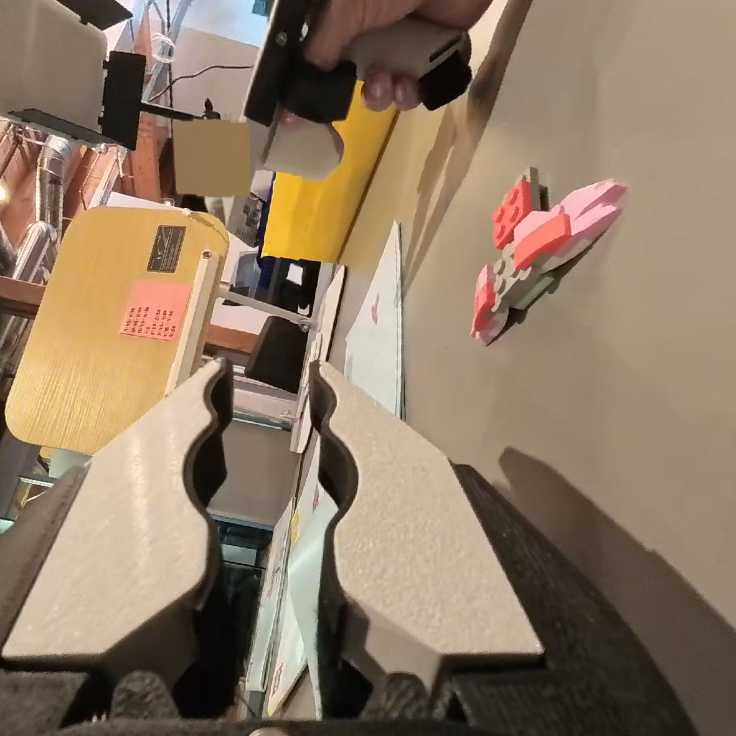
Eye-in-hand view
Range to the spot at pixel <218, 341>?
A: 3194mm
B: 4863mm
Answer: A
More than 300mm between the camera and the spot at pixel <58, 281>?
A: No
B: Yes
Answer: B
For this photo, is the spot at pixel <573, 590> or the spot at pixel <668, 492> closer to the camera?
A: the spot at pixel <668, 492>
B: the spot at pixel <573, 590>
Answer: B
Estimate depth: the spot at pixel <283, 455>.
A: 7994mm
B: 4569mm
C: 13986mm
D: 2611mm
Answer: B
Which is the more distant of the spot at pixel <608, 520> and the spot at pixel <636, 172>?
A: the spot at pixel <608, 520>
B: the spot at pixel <636, 172>
Answer: B
If you stretched a string from the spot at pixel <668, 492> straight to the spot at pixel <218, 341>, how long would it be?
A: 1521mm
B: 2230mm
C: 3270mm
D: 4793mm
Answer: C
